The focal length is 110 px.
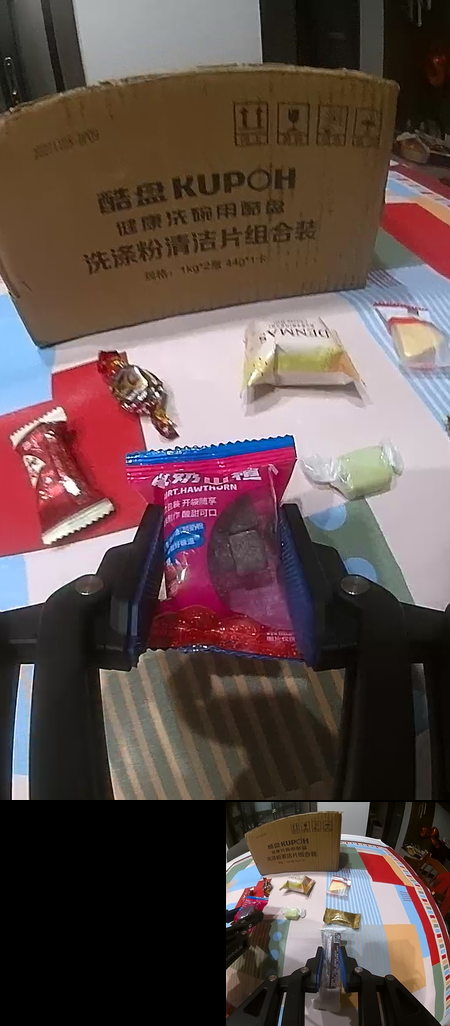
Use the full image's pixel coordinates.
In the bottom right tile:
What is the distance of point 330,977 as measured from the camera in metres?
0.10

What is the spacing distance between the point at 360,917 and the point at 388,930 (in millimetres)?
54

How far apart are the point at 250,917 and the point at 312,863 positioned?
182mm

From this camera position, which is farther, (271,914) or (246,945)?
(271,914)

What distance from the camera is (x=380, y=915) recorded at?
18.5 centimetres

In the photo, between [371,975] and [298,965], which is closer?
[371,975]

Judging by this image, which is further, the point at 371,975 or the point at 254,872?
the point at 254,872

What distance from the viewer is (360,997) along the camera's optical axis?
0.05 metres

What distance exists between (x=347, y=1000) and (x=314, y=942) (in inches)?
3.77

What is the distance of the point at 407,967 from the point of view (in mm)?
131

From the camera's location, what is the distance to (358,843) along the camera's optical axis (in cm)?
42.2

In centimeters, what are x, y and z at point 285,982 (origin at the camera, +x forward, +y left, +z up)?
(5.7, 3.6, -4.8)

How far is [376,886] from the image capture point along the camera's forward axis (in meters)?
0.23

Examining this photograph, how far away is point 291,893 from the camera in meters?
0.20

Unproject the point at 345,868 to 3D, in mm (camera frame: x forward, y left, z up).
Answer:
(265, -21, 121)

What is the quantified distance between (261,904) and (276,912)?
0.138 feet

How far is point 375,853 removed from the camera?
35.9cm
